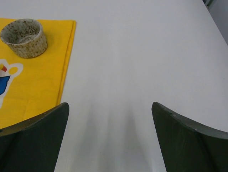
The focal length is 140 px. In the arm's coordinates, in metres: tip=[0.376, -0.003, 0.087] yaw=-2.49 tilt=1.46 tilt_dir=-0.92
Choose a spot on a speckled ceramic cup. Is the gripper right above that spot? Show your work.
Speckled ceramic cup: at (24, 37)
Where the gripper would land: (110, 126)
Error right in the image: about -0.180 m
Error up in the image: about 0.178 m
Image right, in the arm's axes = (cos(yaw), sin(yaw)) = (cos(-2.49), sin(-2.49)) = (-0.795, -0.606)
Image up, in the arm's axes = (-sin(yaw), cos(yaw)) = (0.606, -0.795)
Move = error right * image right + error up * image up = -0.180 * (-0.795, -0.606) + 0.178 * (0.606, -0.795) = (0.251, -0.032) m
Goal = tip + move = (0.376, -0.003) + (0.251, -0.032) = (0.627, -0.035) m
Length of the move = sqrt(0.251^2 + (-0.032)^2) = 0.253 m
Lined up (within 0.02 m)? 0.253 >= 0.02, so no
